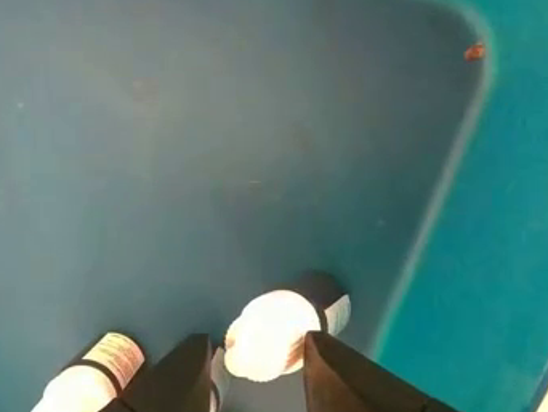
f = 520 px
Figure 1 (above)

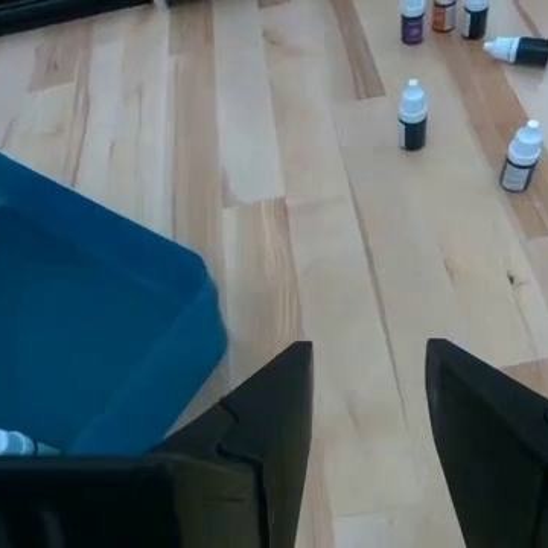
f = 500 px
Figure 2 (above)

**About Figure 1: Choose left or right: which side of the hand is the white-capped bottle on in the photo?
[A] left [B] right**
A

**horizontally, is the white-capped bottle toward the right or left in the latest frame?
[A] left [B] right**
B

